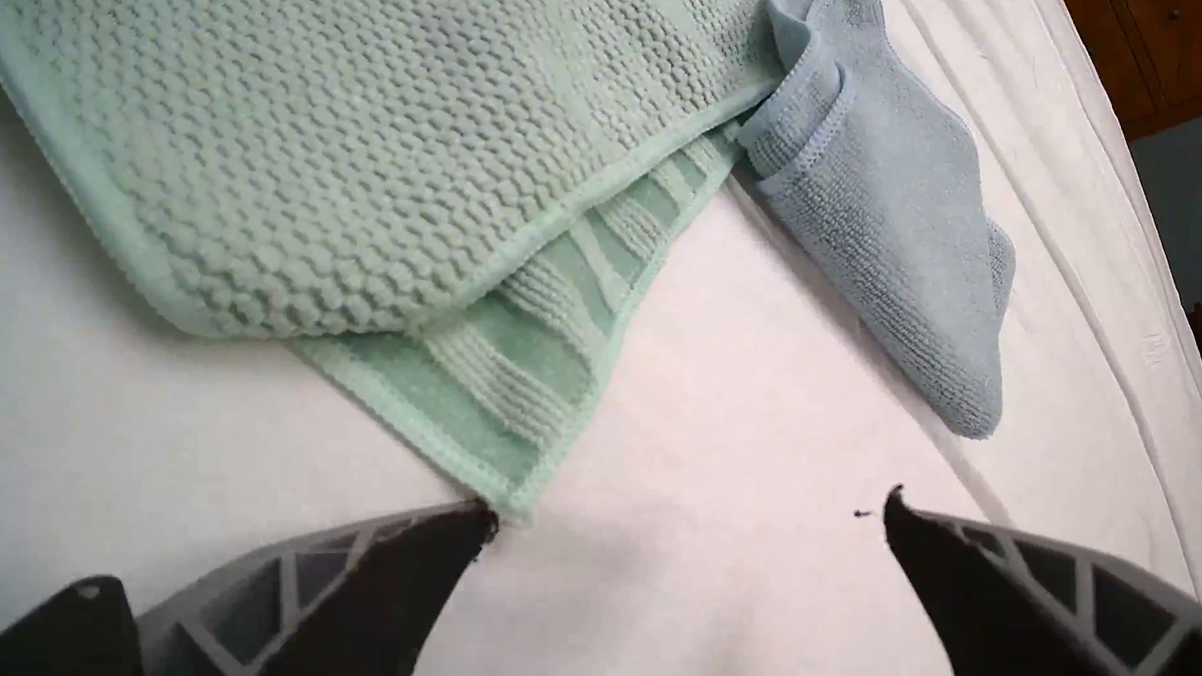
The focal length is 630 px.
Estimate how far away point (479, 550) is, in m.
0.111
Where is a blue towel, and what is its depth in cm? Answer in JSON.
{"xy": [867, 168], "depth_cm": 18.7}
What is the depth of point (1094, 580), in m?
0.075
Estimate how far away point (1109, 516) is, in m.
0.364
